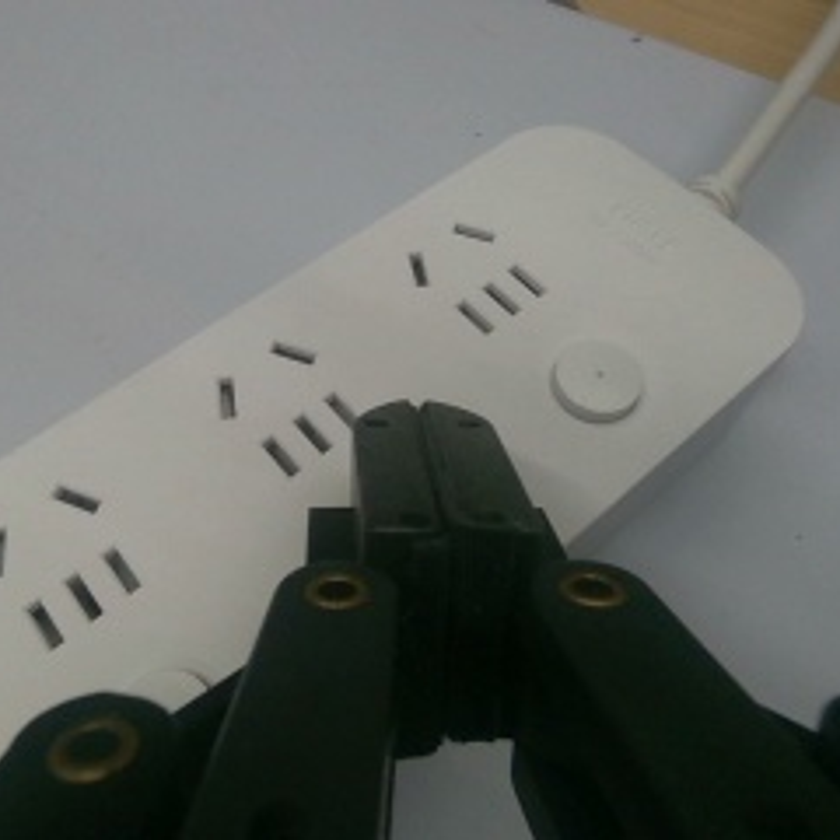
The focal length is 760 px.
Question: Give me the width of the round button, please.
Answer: ~1.4 cm

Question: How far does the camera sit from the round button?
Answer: ~12.4 cm

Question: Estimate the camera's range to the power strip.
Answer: ~11.8 cm

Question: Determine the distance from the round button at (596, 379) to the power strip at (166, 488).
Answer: ~7.1 cm

